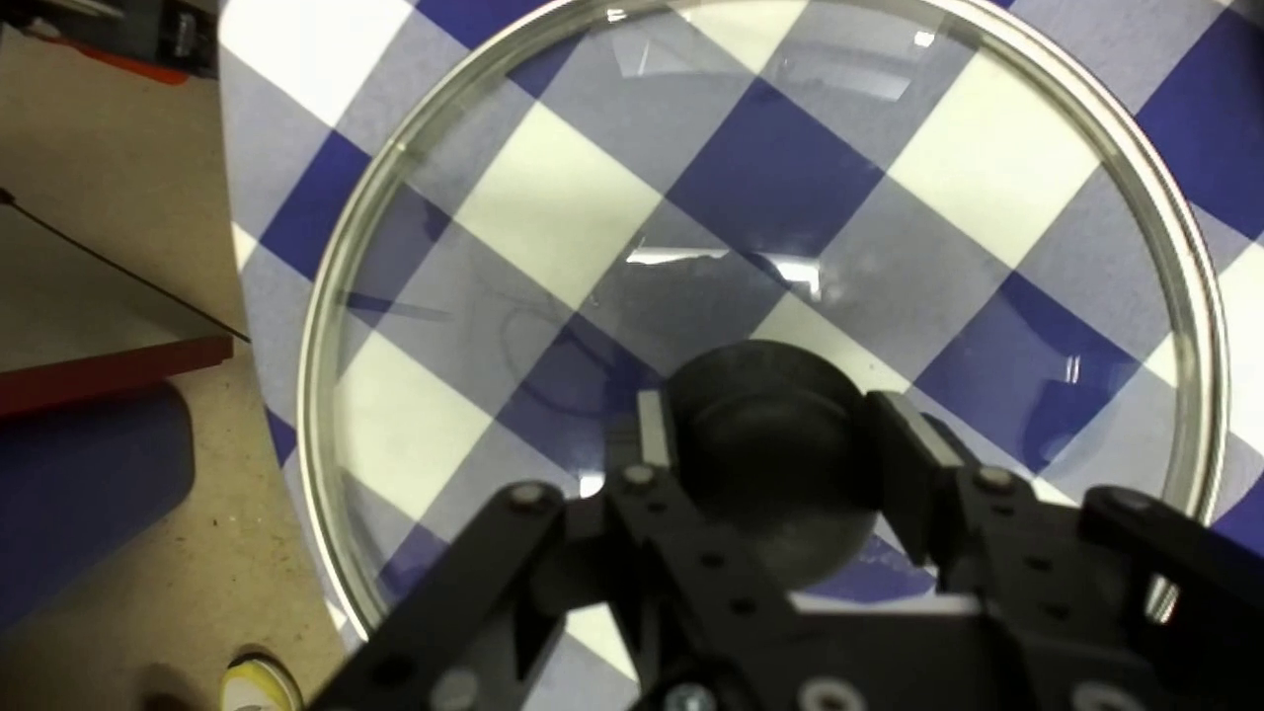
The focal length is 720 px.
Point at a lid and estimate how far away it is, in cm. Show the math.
Pixel: (552, 207)
Edges: (306, 339), (1191, 219)
Span in pixels = sqrt((1191 - 306)^2 + (339 - 219)^2) = 893 px
Real span: about 23.8 cm
Depth = focal length * real span / span in pixels = 720 * 23.8 / 893 = 19.2 cm
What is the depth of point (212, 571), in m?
1.073
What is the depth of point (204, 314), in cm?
101.5
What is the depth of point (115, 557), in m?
1.087
